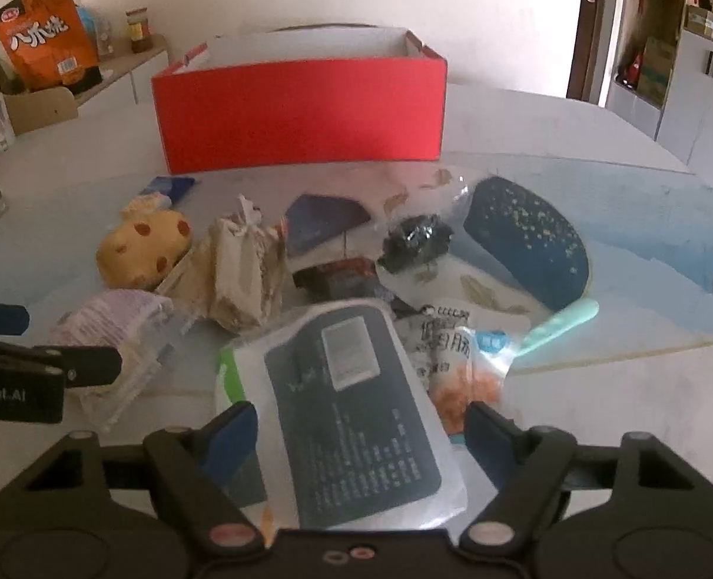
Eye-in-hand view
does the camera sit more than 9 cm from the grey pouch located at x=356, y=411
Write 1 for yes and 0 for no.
1

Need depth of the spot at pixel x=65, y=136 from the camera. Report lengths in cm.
57.2 cm

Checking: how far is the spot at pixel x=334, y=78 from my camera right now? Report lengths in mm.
363 mm

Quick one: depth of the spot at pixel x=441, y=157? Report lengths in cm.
43.7 cm

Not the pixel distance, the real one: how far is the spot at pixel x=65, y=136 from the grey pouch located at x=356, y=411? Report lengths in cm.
70.1 cm

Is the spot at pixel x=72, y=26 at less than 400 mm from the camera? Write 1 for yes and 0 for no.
0

